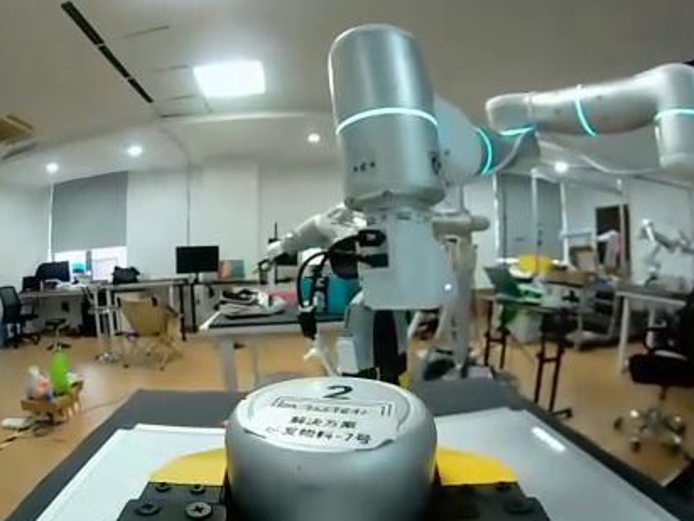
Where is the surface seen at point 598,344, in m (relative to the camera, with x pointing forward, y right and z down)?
(3.413, 3.017, 0.914)

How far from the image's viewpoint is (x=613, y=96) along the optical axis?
1.377 feet

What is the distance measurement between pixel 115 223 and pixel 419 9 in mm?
4846

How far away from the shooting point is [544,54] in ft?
7.245

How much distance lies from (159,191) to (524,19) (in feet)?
16.133

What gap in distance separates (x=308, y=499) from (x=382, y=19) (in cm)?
268.2

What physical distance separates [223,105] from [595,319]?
15.814ft

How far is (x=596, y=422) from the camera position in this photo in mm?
1689

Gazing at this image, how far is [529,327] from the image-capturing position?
3539mm

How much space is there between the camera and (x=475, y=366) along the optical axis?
2014mm

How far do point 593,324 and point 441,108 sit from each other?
432.1 cm

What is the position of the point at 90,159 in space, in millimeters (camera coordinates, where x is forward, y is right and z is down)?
(3958, -3579, -1549)

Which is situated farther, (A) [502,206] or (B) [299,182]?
(B) [299,182]

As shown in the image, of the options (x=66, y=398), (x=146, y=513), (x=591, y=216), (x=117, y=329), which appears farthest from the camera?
(x=591, y=216)

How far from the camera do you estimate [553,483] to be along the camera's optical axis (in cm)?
27.2

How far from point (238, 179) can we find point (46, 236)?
11.214ft

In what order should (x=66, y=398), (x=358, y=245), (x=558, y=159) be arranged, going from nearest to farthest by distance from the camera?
1. (x=358, y=245)
2. (x=66, y=398)
3. (x=558, y=159)

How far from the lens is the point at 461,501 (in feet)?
0.219

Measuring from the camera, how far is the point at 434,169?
30.2 cm

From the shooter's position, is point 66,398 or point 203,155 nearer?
point 66,398

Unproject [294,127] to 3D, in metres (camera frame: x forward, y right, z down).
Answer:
(3.980, -0.603, -1.582)

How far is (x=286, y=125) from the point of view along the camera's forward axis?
3.899 m
